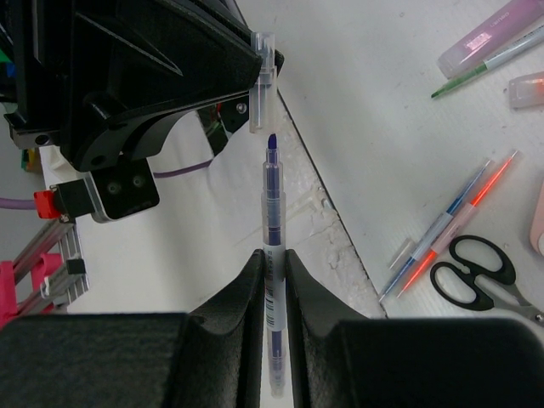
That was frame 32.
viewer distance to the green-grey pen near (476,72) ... 274 millimetres.
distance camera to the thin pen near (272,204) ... 135 millimetres.
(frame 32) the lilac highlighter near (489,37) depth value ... 265 millimetres.
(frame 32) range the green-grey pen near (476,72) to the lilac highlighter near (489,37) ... 27 millimetres.
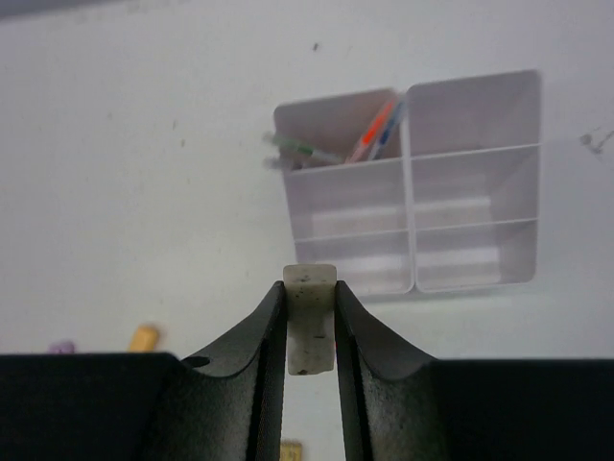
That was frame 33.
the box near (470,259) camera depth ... 364 millimetres.
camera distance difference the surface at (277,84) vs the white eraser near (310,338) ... 293 millimetres.
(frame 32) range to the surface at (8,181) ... 2142 millimetres.
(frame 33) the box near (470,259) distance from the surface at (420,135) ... 138 millimetres.
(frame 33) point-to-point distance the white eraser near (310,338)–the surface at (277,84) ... 364 millimetres.
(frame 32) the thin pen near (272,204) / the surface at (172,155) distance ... 404 millimetres.
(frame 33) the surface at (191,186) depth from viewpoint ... 430 millimetres.
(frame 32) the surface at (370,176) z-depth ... 326 millimetres.
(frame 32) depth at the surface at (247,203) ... 408 millimetres.
